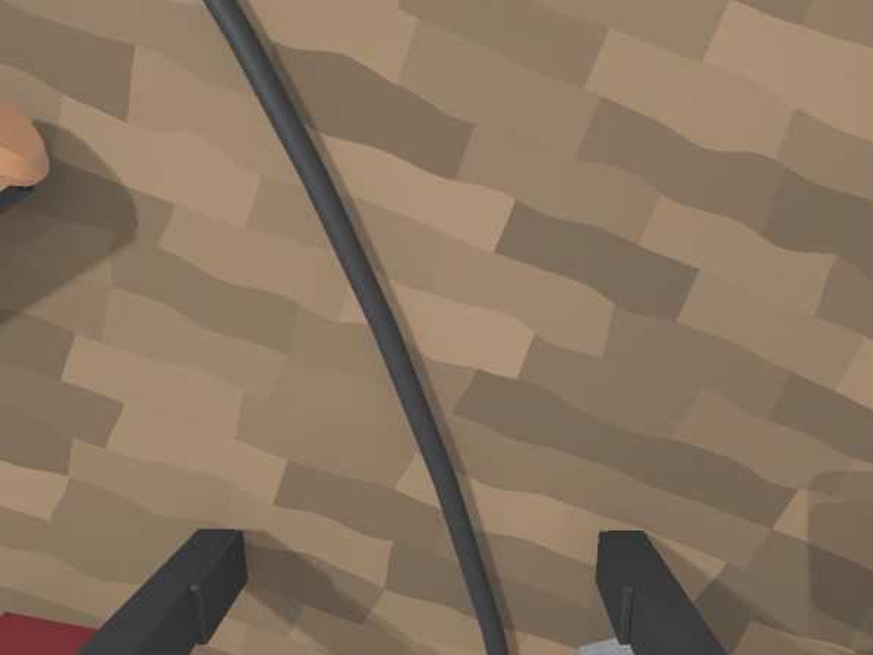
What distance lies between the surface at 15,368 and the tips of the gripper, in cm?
10.4
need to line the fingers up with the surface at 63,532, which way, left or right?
left
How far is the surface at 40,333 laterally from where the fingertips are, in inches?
left: 3.4
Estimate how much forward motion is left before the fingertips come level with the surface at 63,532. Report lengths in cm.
0.5
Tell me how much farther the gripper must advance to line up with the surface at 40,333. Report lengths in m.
0.005
